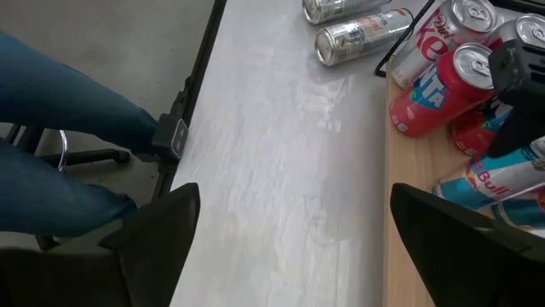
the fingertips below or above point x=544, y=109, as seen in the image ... Below
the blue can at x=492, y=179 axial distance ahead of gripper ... 15.4 centimetres
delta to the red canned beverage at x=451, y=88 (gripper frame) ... Right by 17.2 centimetres, up by 2.1 centimetres, forward by 18.6 centimetres
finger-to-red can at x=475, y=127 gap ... 33.9 centimetres
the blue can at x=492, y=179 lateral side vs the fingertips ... Right
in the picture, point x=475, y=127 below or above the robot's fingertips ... Above
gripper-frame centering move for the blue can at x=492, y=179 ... Right by 21.4 centimetres, down by 6.5 centimetres
